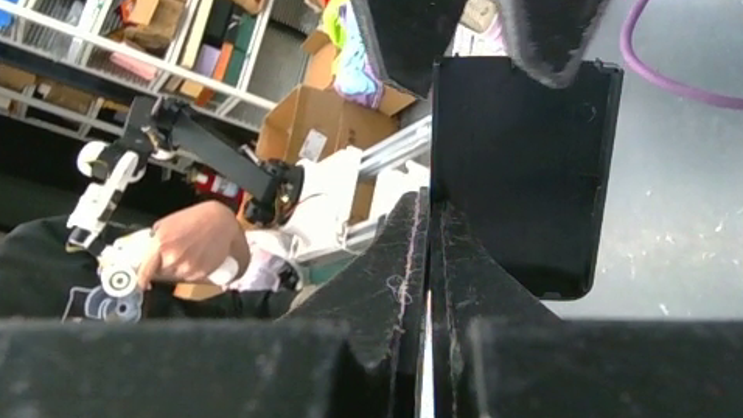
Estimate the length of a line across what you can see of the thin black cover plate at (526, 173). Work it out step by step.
Actual size ~ 3.5 cm
Edges: (434, 172), (606, 183)
Size in the image = sqrt((606 - 434)**2 + (183 - 172)**2) = 172 px
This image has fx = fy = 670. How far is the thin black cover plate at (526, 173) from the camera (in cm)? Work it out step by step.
Distance = focal length * actual size / size in the image = 670 * 3.5 / 172 = 13.6 cm
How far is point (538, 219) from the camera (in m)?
0.138
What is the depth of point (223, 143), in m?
0.931
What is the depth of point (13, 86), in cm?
377.8
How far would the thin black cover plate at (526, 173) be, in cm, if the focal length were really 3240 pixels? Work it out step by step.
Distance = focal length * actual size / size in the image = 3240 * 3.5 / 172 = 65.9 cm
